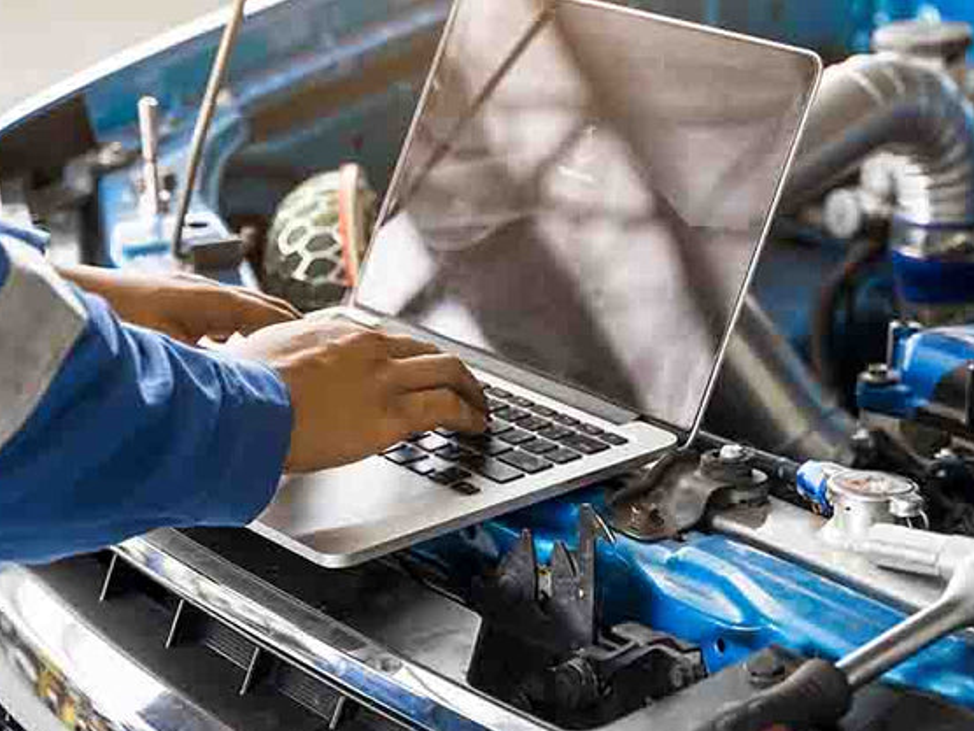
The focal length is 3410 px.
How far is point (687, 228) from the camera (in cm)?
210.1
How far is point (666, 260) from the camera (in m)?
2.105
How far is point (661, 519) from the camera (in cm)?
193.2
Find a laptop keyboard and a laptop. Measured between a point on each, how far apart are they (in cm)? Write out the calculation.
Laptop keyboard: pixel (503, 446), depth ≈ 202.8 cm
Laptop: pixel (559, 255), depth ≈ 217.4 cm
Gap in the image plane ≈ 11.9 cm
Depth gap = 217.4 - 202.8 = 14.6 cm
Total distance = √(gap in the image plane² + depth gap²) = √(11.9² + 14.6²) = 18.8 cm
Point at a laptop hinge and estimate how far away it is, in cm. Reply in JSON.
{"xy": [508, 372], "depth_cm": 217.3}
